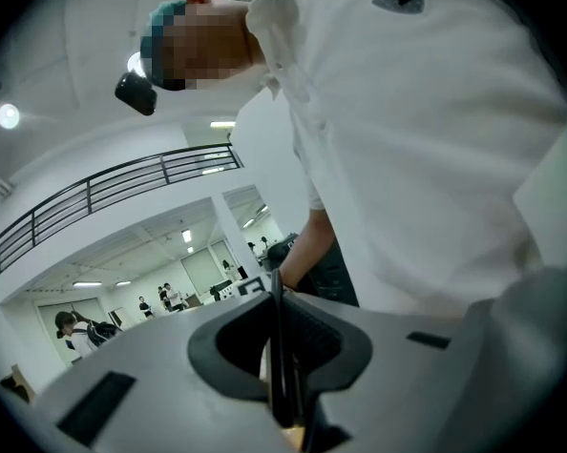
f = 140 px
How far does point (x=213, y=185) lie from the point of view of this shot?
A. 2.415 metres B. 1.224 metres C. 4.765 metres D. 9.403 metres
A
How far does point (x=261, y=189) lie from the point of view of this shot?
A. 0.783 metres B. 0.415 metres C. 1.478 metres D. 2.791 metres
D
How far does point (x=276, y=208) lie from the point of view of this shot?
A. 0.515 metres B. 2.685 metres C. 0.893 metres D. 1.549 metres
B
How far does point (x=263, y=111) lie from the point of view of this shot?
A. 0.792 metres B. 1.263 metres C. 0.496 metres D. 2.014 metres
D
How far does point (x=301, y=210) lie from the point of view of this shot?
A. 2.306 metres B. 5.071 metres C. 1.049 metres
A
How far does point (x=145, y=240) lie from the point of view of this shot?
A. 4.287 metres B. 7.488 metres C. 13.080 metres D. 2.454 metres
D
